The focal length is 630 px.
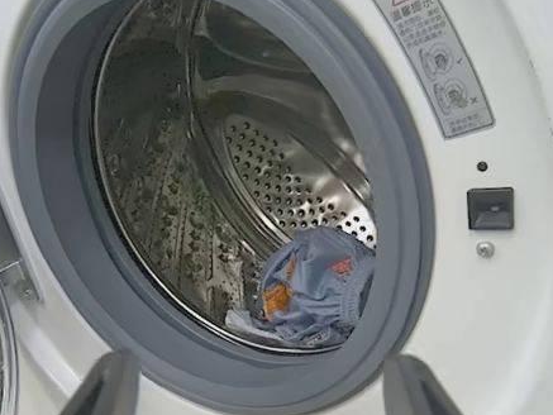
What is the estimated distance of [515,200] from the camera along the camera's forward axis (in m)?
0.299

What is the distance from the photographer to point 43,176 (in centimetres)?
45.5

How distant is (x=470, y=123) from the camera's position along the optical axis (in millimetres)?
297

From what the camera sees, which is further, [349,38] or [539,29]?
[349,38]

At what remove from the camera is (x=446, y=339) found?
1.124 feet

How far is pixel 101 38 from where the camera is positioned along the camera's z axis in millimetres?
429

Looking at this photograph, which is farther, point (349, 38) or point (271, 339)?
point (271, 339)

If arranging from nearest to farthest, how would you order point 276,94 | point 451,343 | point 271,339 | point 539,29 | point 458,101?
point 539,29
point 458,101
point 451,343
point 271,339
point 276,94

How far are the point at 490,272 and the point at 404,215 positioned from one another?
51 mm

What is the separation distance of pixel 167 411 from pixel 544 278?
12.16 inches

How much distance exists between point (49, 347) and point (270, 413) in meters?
0.215

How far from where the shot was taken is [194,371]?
46.7 centimetres

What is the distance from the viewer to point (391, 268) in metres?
0.338

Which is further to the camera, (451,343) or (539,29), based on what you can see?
(451,343)

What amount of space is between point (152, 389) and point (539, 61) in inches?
14.30

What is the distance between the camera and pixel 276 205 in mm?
726

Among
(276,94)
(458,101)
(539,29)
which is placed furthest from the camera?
(276,94)

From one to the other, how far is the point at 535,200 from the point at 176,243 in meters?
0.441

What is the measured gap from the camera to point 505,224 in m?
0.304

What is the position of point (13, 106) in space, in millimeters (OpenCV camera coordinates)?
(-184, -70, 434)

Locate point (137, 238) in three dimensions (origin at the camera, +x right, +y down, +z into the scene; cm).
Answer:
(-12.2, 2.8, 54.2)

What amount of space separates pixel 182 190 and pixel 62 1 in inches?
13.08

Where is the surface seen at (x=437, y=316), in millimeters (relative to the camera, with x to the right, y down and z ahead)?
(89, 61, 340)
